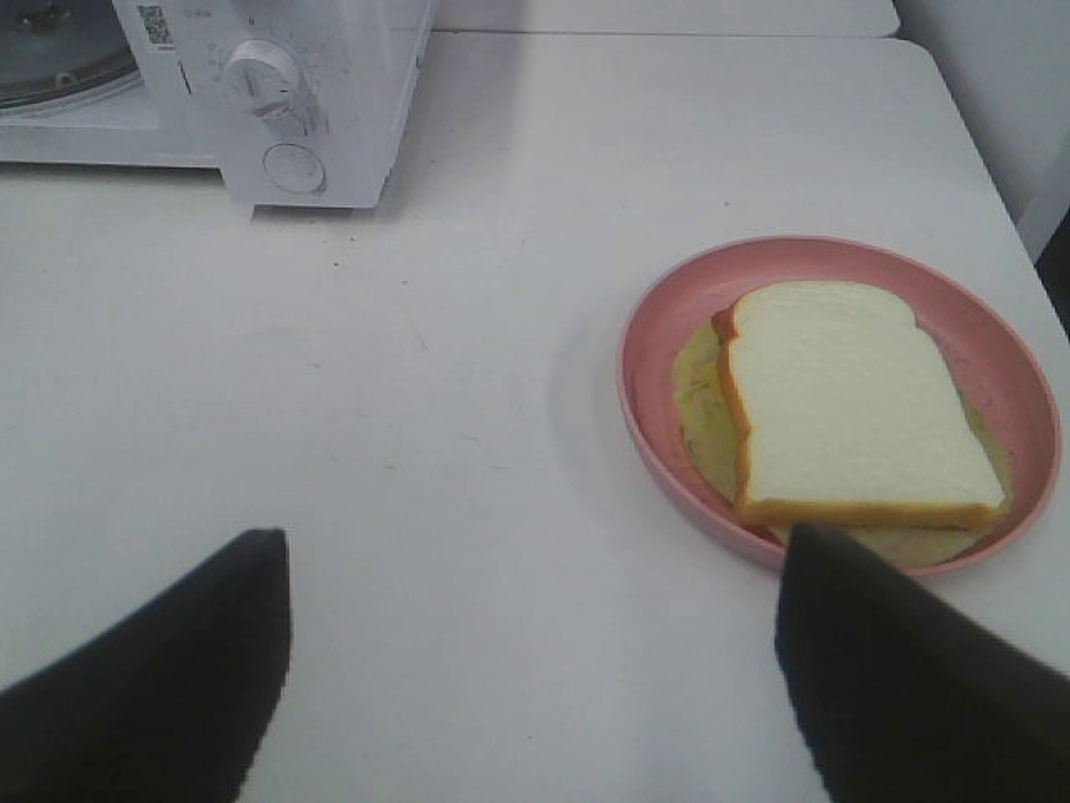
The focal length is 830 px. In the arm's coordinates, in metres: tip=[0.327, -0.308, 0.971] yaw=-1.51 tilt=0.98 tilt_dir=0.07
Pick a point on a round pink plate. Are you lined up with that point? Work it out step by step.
Round pink plate: pixel (661, 429)
Where the gripper would land if lowered straight down: below the image
Gap right in the image ≈ 0.067 m
Gap up in the image ≈ 0.170 m
Image right, in the arm's axes = (cos(yaw), sin(yaw)) = (cos(-1.51), sin(-1.51)) = (0.061, -0.998)
Image up, in the arm's axes = (-sin(yaw), cos(yaw)) = (0.998, 0.061)
Move = gap right × image right + gap up × image up = 0.067 × (0.061, -0.998) + 0.170 × (0.998, 0.061) = (0.174, -0.056) m
New position = tip + move = (0.327, -0.308) + (0.174, -0.056) = (0.501, -0.364) m
Distance to move = √(0.174² + (-0.056)²) = 0.183 m
Lined up (within 0.02 m)? 0.183 ≥ 0.02, so no
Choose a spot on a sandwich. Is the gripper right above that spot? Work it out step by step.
Sandwich: pixel (845, 410)
Where the gripper would land if lowered straight down: below the image
Gap right in the image ≈ 0.142 m
Gap up in the image ≈ 0.154 m
Image right, in the arm's axes = (cos(yaw), sin(yaw)) = (cos(-1.51), sin(-1.51)) = (0.061, -0.998)
Image up, in the arm's axes = (-sin(yaw), cos(yaw)) = (0.998, 0.061)
Move = gap right × image right + gap up × image up = 0.142 × (0.061, -0.998) + 0.154 × (0.998, 0.061) = (0.162, -0.132) m
New position = tip + move = (0.327, -0.308) + (0.162, -0.132) = (0.489, -0.440) m
Distance to move = √(0.162² + (-0.132)²) = 0.209 m
Lined up (within 0.02 m)? 0.209 ≥ 0.02, so no
